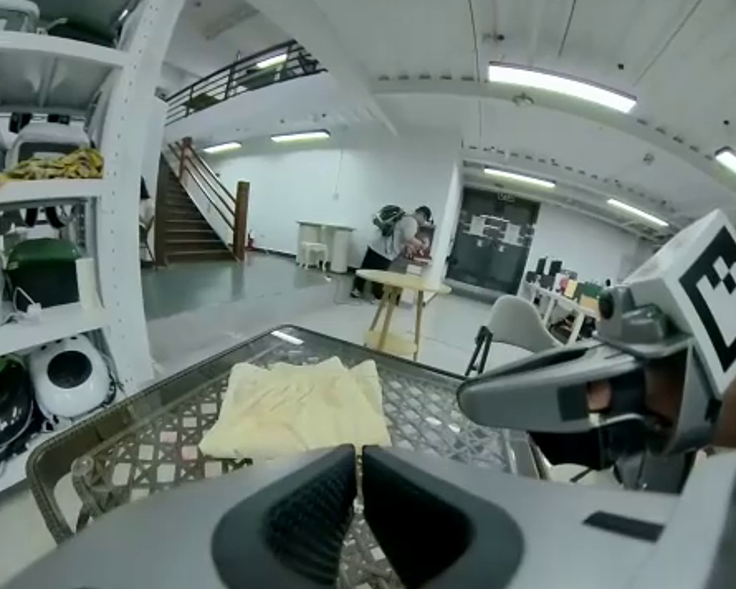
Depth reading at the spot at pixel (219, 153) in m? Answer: It's roughly 5.06 metres from the lens.
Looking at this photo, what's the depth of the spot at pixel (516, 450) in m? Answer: It's roughly 0.34 metres from the lens.
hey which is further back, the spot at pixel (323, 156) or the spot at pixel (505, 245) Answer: The spot at pixel (505, 245) is more distant.
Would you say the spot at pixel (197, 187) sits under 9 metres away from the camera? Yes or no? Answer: Yes.
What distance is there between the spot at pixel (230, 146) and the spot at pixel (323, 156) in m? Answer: About 2.21 metres, straight-line.
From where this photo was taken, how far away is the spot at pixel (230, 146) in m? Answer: I'd estimate 4.63 metres.
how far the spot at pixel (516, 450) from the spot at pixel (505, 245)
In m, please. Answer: They're about 5.90 metres apart.
